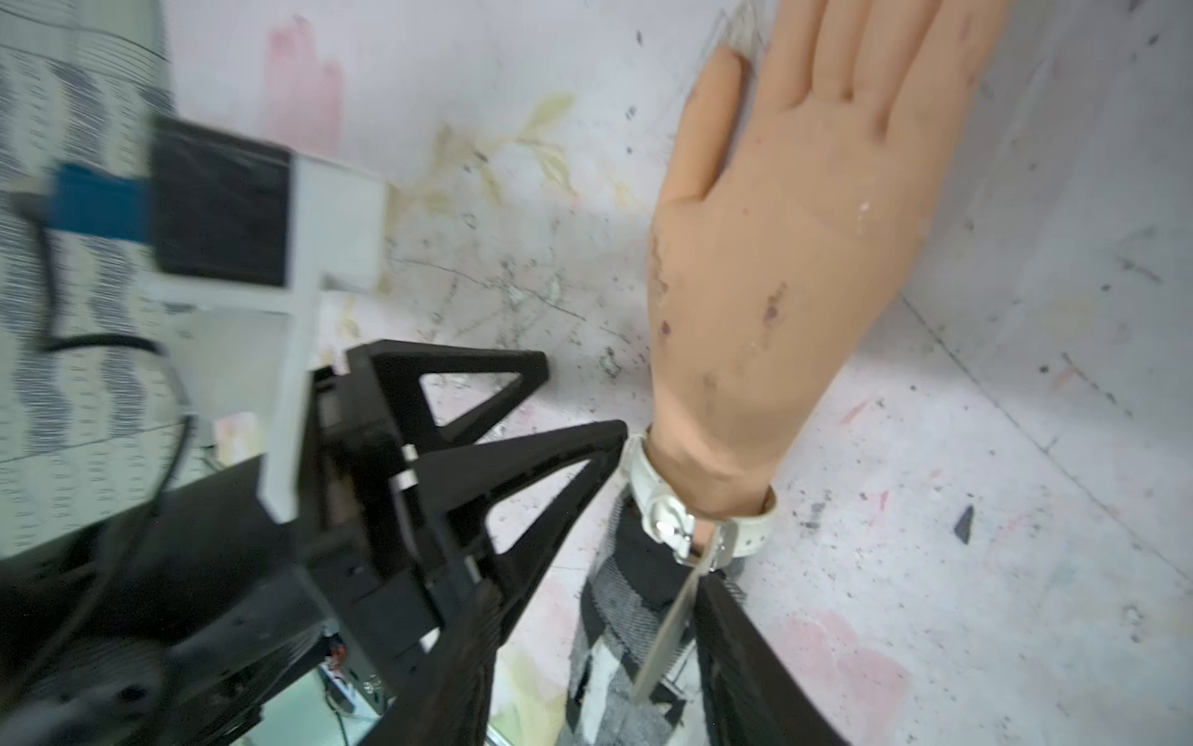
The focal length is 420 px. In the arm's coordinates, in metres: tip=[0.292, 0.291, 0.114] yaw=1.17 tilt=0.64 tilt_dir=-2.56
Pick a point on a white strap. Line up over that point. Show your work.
White strap: pixel (668, 521)
Spot straight below the gripper: (673, 514)
Error right in the image ~ -0.001 m
Error up in the image ~ -0.002 m
Image right, in the arm's axes = (cos(yaw), sin(yaw)) = (cos(1.17), sin(1.17)) = (0.390, 0.921)
Image up, in the arm's axes = (-sin(yaw), cos(yaw)) = (-0.921, 0.390)
Move = error right * image right + error up * image up = -0.001 * (0.390, 0.921) + (-0.002) * (-0.921, 0.390) = (0.001, -0.002) m
Goal = tip + move = (0.292, 0.291) + (0.001, -0.002) = (0.293, 0.289) m
Length of the move = sqrt(0.001**2 + (-0.002)**2) = 0.002 m
Lined up already (within 0.02 m)? 0.002 < 0.02, so yes
